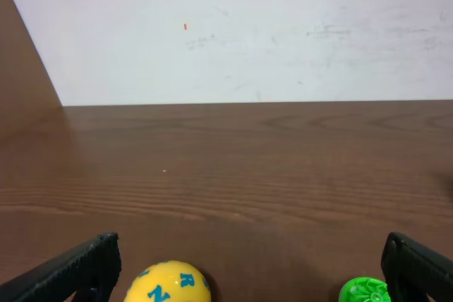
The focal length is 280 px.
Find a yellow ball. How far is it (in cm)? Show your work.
Position in the image: (170, 282)
Endpoints: (133, 281), (205, 281)
Size in pixels = 205 - 133 = 72 px
Physical size ≈ 5.4 cm
Depth = focal length · physical size / size in pixels = 280 · 5.4 / 72 = 21.0 cm
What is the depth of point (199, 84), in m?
0.59
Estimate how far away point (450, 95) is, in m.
0.55
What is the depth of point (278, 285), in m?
0.26
